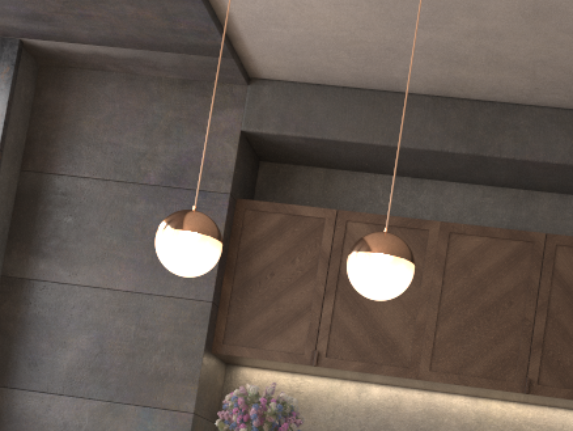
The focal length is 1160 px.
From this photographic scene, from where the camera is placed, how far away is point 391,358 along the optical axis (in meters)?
6.07

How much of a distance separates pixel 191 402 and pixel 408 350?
3.87ft

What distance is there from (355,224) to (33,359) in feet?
6.16

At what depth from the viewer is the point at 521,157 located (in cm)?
611

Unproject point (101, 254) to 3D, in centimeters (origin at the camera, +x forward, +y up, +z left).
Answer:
(640, -22, 100)

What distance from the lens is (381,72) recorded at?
242 inches

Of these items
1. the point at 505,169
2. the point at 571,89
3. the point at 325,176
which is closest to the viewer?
the point at 571,89

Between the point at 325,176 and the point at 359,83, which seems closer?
the point at 359,83

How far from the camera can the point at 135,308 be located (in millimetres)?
6269

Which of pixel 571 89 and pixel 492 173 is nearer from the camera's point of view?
pixel 571 89

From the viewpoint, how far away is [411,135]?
6.26m

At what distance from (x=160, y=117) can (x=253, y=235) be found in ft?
2.67

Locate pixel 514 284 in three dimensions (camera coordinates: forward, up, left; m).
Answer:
(6.07, -0.36, -1.20)

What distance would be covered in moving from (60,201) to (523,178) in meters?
2.53

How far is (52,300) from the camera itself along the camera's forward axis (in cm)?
637

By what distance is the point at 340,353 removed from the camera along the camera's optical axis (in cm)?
613

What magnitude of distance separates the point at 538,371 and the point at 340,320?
3.56 ft

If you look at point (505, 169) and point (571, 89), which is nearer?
point (571, 89)

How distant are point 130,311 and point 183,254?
7.34 feet

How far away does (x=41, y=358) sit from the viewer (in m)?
6.29

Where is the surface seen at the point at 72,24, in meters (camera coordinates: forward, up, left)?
(6.15, 0.93, 1.06)

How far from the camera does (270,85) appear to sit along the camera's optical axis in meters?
6.49

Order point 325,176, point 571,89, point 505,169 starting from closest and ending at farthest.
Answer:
point 571,89 < point 505,169 < point 325,176
